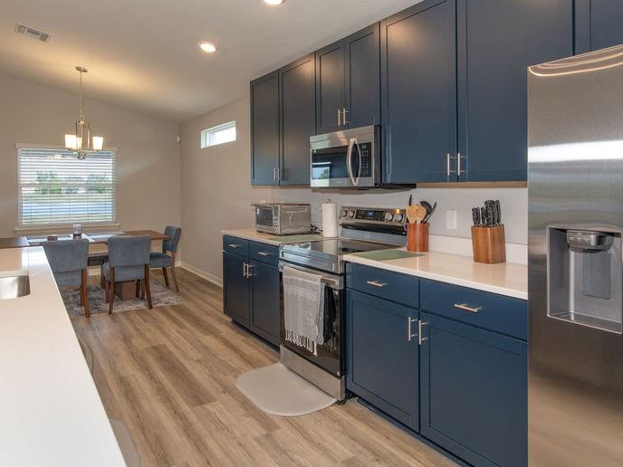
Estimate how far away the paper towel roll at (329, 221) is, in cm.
370.4
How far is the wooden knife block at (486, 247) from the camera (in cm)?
247.1
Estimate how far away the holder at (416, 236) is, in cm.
298.2
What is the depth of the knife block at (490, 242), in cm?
247.1
